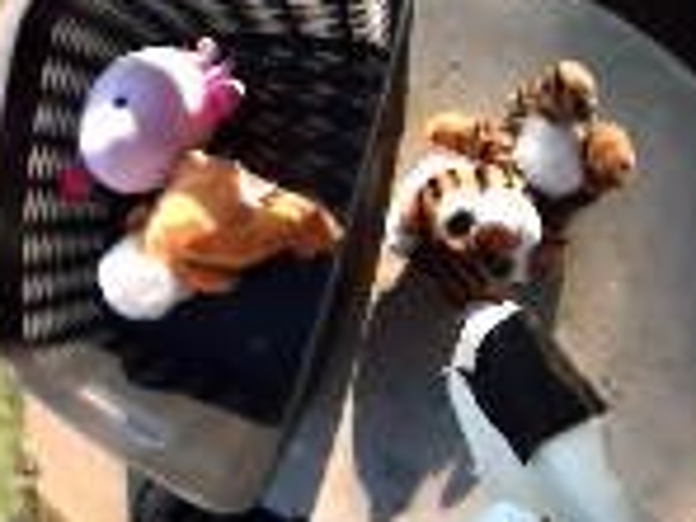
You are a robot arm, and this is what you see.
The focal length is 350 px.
Query: distance from pixel (171, 435) to pixel (298, 482)? Use meters. Number only.
Result: 0.163
Query: quick check: pixel (449, 176) or pixel (416, 162) closer to cam?
Result: pixel (449, 176)
Query: Could you work out the distance between pixel (228, 322) and pixel (110, 44)? Use meters. Number only.
Result: 0.300
Query: Does the camera see pixel (228, 322) from a shorter distance than pixel (171, 435)?
Result: No
Query: How far back from the lens is pixel (44, 82)? Use meters. Number only.
Result: 0.225
Query: Measure pixel (416, 162) to pixel (449, 176), straight line. Use meters. Number only.
Result: 0.066
